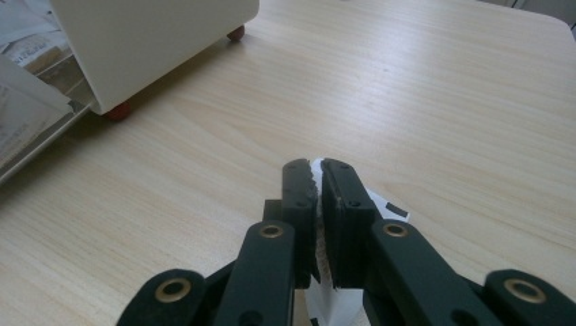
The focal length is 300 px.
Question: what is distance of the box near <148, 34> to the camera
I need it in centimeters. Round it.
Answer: 16 centimeters

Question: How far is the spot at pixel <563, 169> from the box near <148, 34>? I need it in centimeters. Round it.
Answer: 25 centimeters

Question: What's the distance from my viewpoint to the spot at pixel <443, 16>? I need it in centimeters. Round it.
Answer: 31 centimeters

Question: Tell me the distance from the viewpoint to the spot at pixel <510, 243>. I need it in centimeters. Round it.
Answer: 14 centimeters

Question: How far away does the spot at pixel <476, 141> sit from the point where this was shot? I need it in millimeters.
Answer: 184 millimeters

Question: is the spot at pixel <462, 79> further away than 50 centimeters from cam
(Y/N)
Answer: N

